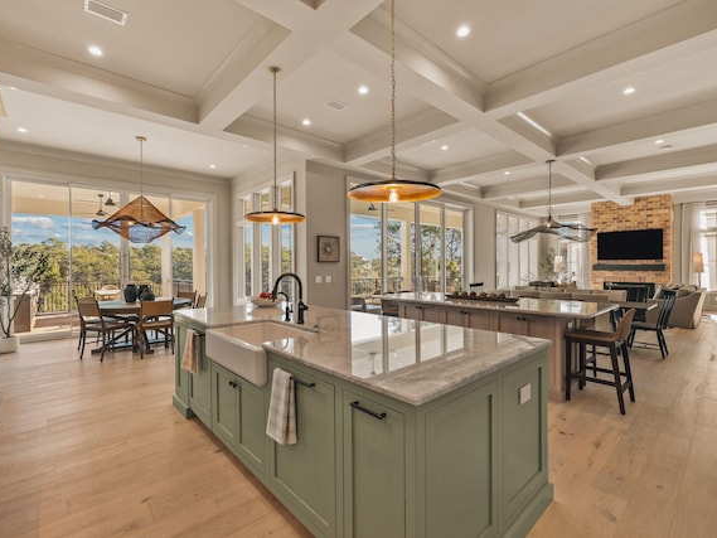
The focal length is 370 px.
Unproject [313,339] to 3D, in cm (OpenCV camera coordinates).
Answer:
(-27, 41, 215)

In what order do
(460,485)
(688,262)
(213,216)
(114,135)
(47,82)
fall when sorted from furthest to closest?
1. (688,262)
2. (213,216)
3. (114,135)
4. (47,82)
5. (460,485)

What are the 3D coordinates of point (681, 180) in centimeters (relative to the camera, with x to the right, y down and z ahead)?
(727, -199, 842)

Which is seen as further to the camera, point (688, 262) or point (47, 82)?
point (688, 262)

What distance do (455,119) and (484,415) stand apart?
3720 mm

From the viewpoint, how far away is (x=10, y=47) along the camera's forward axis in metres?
3.14

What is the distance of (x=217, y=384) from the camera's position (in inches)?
101

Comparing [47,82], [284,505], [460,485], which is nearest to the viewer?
[460,485]

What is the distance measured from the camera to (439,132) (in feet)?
15.4

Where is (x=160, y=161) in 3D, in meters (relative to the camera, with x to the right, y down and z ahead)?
(-3.71, -2.01, 6.88)

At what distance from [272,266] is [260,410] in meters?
5.28

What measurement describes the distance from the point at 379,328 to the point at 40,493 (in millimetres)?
2243

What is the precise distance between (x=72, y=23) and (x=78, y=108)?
202 centimetres

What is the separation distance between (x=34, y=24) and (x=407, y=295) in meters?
4.84

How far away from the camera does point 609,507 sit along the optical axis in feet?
6.66

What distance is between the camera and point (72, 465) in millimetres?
2449

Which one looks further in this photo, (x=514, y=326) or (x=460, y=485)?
(x=514, y=326)

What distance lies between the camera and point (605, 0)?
272cm

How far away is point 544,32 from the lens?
3.07m

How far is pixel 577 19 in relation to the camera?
9.60 feet

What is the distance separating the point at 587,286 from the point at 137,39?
13.5 metres

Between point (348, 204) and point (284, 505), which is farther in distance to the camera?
point (348, 204)

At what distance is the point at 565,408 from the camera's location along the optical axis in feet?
11.1
